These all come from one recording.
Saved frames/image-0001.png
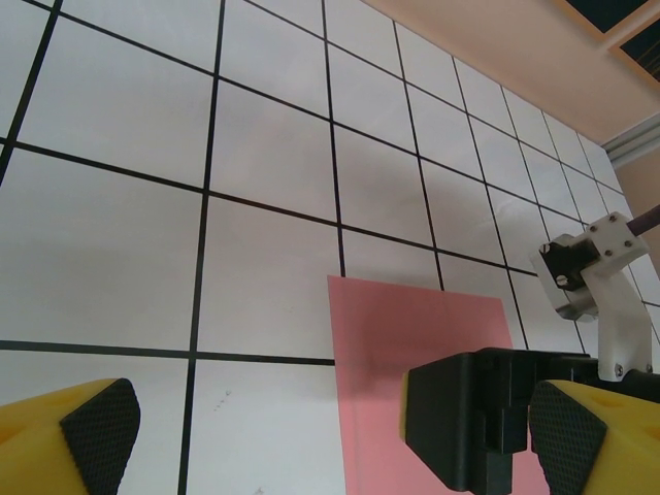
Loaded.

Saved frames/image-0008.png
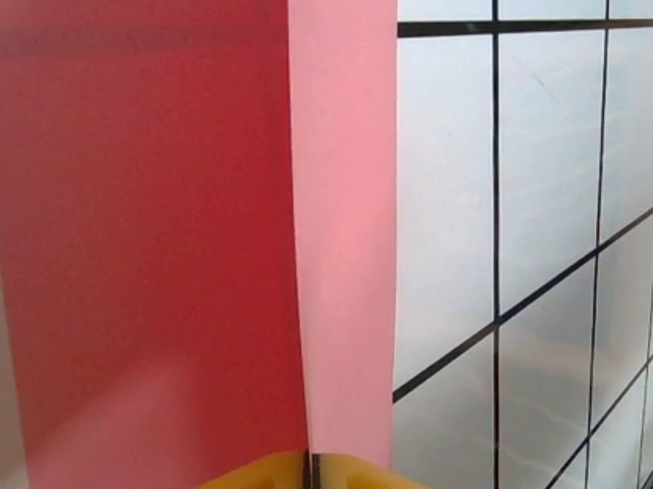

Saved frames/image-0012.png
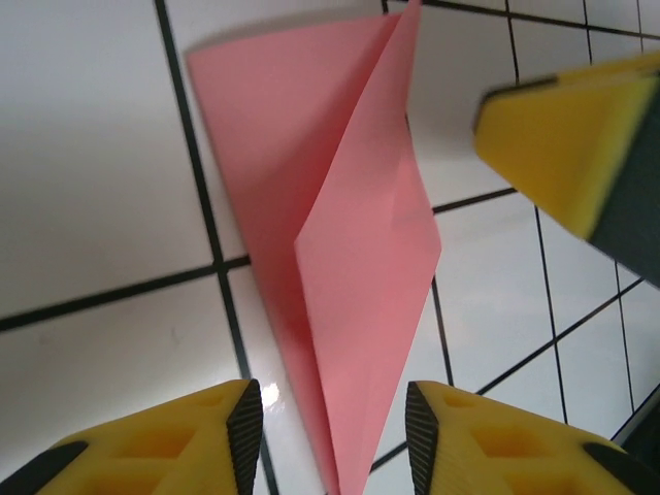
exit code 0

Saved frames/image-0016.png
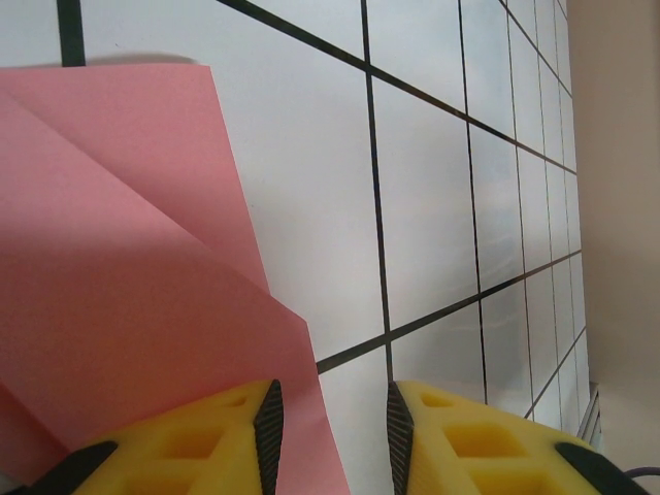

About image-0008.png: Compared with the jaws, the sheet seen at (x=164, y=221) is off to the left.
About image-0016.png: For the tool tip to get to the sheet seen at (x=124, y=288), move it 0.039 meters to the left, 0.032 meters up and 0.005 meters back.
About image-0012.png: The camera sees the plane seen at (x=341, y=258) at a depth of 0.164 meters.
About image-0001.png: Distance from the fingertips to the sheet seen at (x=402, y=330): 0.211 meters.
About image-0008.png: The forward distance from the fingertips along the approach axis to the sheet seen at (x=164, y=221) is 0.037 meters.
